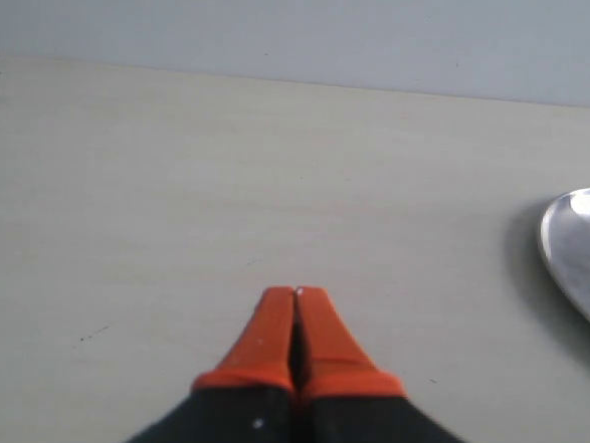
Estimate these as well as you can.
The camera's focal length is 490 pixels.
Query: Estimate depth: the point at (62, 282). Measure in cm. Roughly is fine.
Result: 35 cm
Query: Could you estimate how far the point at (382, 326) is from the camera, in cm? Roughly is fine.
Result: 35 cm
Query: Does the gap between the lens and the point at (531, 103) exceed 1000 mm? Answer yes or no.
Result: no
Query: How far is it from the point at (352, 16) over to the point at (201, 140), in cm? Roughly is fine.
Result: 25 cm
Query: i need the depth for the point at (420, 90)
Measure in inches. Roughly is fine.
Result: 26 in
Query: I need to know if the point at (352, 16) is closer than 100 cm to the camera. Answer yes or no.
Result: yes
